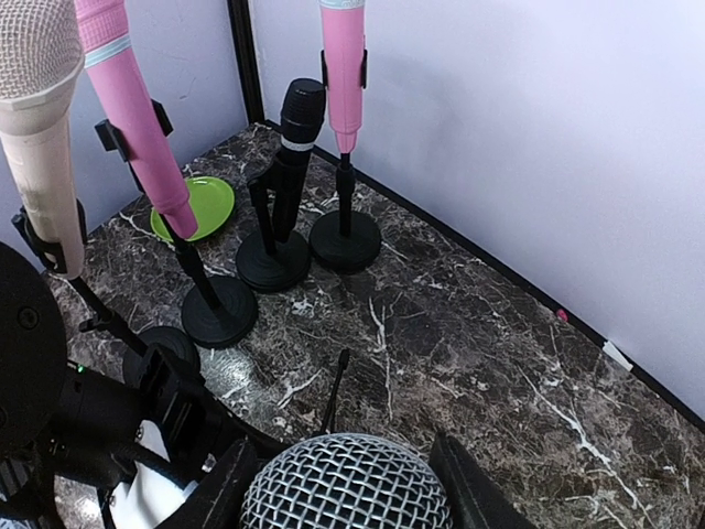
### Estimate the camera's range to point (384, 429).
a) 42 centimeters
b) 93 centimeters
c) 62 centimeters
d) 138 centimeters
a) 42 centimeters

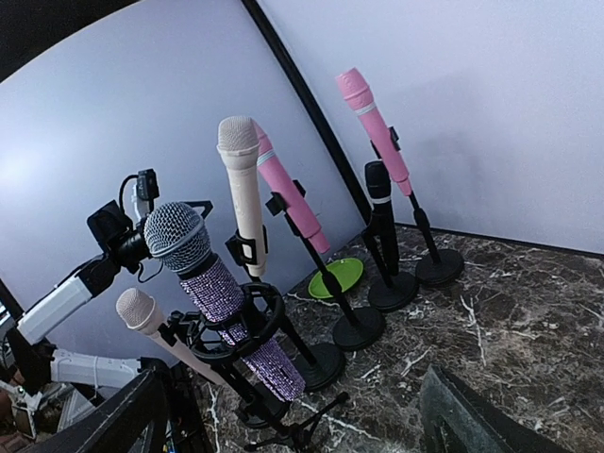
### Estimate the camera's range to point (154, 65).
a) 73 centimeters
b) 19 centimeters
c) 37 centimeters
a) 73 centimeters

